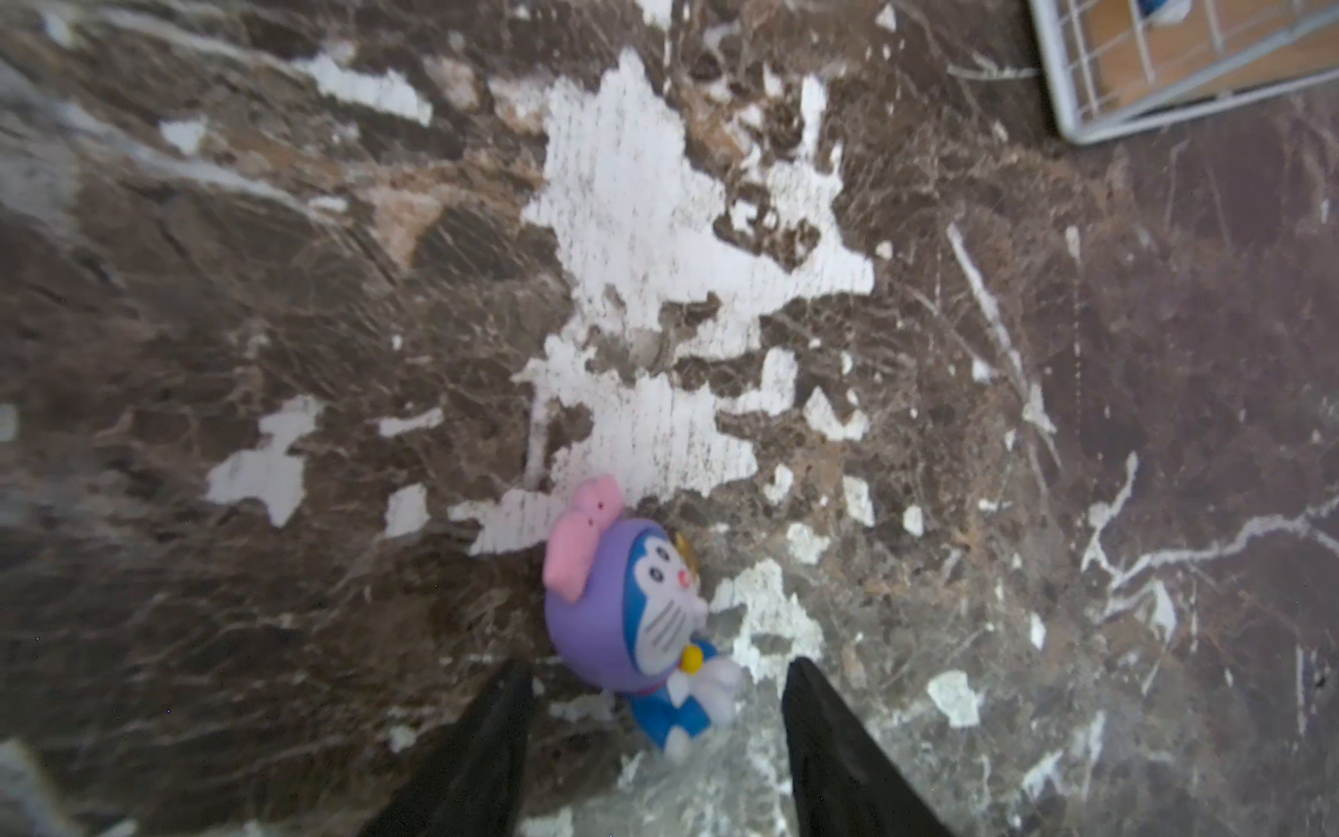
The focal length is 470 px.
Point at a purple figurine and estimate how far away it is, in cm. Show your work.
Pixel: (625, 608)
Endpoints: (572, 670), (694, 572)
Span in pixels = sqrt((694 - 572)^2 + (670 - 572)^2) = 156 px
True span ≈ 2.6 cm
Distance = focal length * true span / span in pixels = 470 * 2.6 / 156 = 7.8 cm
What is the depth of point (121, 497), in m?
0.08
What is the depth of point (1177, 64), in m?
0.13
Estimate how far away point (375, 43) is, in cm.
9.0
